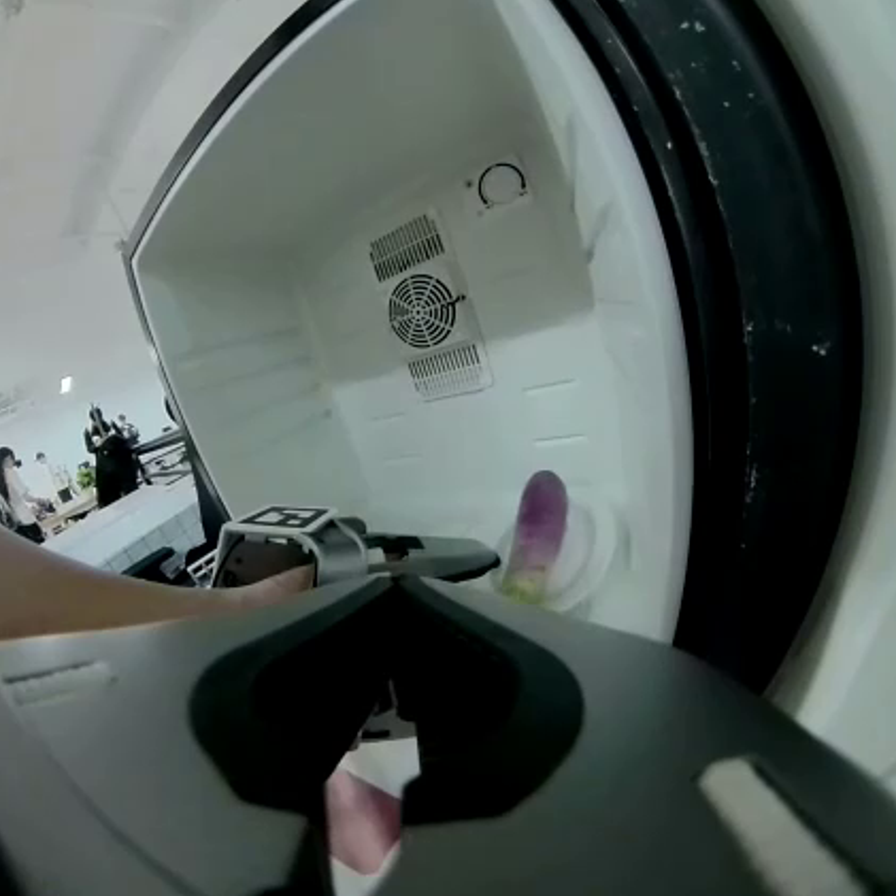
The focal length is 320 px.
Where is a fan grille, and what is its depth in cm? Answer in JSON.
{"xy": [422, 299], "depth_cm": 35.4}
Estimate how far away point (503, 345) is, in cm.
33.6
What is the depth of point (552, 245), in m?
0.271
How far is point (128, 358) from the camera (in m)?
3.659
